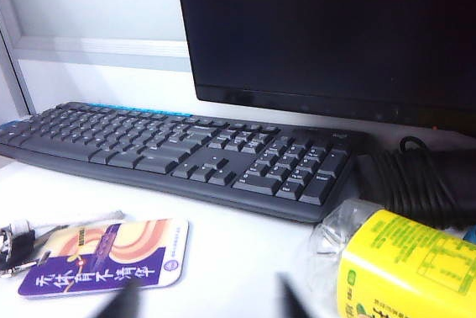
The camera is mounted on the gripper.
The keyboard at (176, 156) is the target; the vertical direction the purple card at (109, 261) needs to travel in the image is up.
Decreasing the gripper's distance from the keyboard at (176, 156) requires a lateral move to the left.
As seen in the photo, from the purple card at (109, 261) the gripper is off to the right.
